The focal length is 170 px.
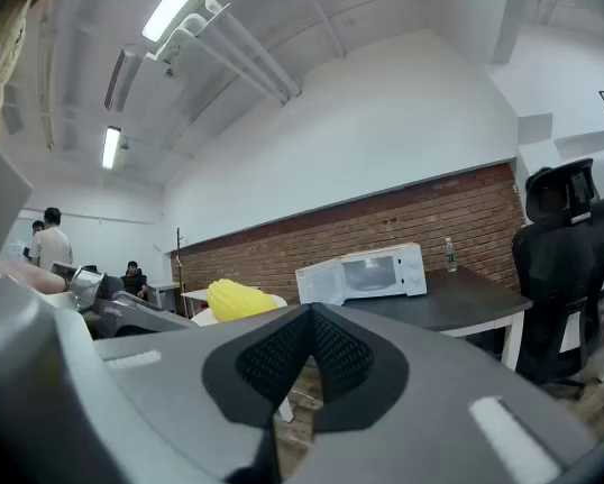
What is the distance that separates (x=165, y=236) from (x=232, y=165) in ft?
9.032

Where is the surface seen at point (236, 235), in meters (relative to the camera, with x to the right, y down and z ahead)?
(-0.845, -0.076, 2.125)

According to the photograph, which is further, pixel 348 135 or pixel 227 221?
pixel 227 221

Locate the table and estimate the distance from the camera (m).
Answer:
[461, 294], 0.546 m

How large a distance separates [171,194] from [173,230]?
2.848 ft

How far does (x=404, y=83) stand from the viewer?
912 millimetres

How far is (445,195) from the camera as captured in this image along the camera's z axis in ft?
3.186

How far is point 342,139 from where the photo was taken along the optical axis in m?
1.239

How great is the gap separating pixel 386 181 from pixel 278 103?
5.082 feet

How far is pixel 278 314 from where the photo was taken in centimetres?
9.9

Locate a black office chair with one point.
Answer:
(561,235)

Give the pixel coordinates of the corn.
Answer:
[240, 298]

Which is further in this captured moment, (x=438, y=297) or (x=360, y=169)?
(x=360, y=169)

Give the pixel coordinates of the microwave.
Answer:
(365, 271)

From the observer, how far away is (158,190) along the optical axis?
343.6 centimetres

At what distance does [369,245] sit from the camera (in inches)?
50.84

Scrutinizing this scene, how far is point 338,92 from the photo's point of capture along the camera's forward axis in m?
1.227

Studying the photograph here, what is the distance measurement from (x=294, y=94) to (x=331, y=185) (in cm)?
121.6

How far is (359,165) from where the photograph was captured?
118.2cm

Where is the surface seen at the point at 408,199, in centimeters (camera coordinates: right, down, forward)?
(80.7, -31.2, 112.0)
